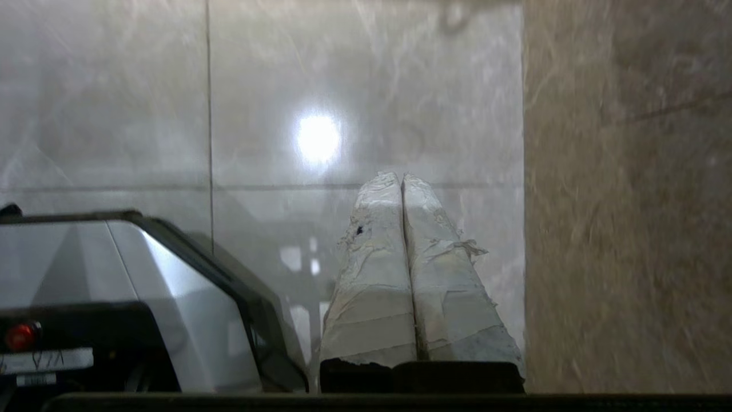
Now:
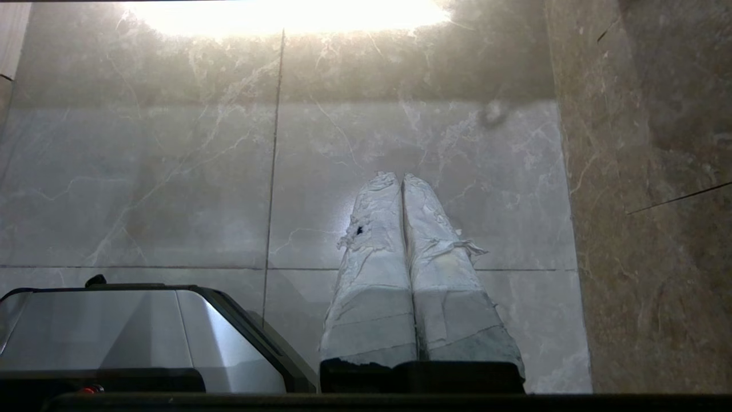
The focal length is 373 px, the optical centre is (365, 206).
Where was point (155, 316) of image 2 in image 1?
[87, 250]
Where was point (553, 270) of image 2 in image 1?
[501, 186]
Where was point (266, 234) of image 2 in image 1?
[207, 152]
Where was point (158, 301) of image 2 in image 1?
[87, 235]
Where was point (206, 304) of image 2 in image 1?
[144, 236]
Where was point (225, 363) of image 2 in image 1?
[173, 293]
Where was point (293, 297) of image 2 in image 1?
[242, 217]
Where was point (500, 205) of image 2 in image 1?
[455, 120]
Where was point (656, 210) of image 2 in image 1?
[604, 130]
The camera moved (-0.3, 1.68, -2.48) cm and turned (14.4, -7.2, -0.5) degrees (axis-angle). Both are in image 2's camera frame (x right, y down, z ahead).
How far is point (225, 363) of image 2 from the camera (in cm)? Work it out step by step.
Same point in image 1: (173, 293)
Lens distortion: small
With the camera's turn undone = (173, 293) rotated by (-14.4, 7.2, 0.5) degrees = (213, 390)
Parallax in y = 390 - 363 = 27 px
Pixels from centre = 390 - 206 = 184 px
Depth = (focal length · move down - pixels from centre · move ahead) / parallax = (373 · 1.68 - 184 · (-2.48)) / 27 = (626.64 - (-456.32)) / 27 = 1082.96 / 27 = 40.1 cm
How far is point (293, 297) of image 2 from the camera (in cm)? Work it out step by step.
Same point in image 1: (242, 217)
Lens distortion: small
With the camera's turn undone = (242, 217) rotated by (-14.4, 7.2, 0.5) degrees = (288, 311)
Parallax in y = 311 - 297 = 14 px
Pixels from centre = 311 - 206 = 105 px
Depth = (focal length · move down - pixels from centre · move ahead) / parallax = (373 · 1.68 - 105 · (-2.48)) / 14 = (626.64 - (-260.4)) / 14 = 887.04 / 14 = 63.4 cm
